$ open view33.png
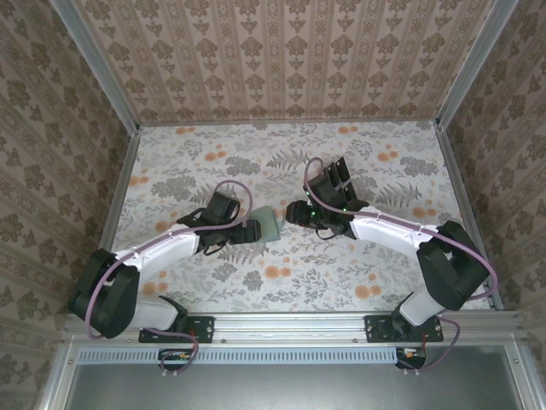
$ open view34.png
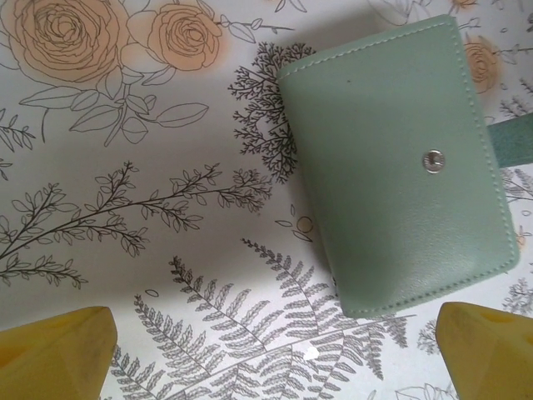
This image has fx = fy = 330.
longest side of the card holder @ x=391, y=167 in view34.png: 10.5 cm.
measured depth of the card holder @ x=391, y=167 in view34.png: 12.4 cm.
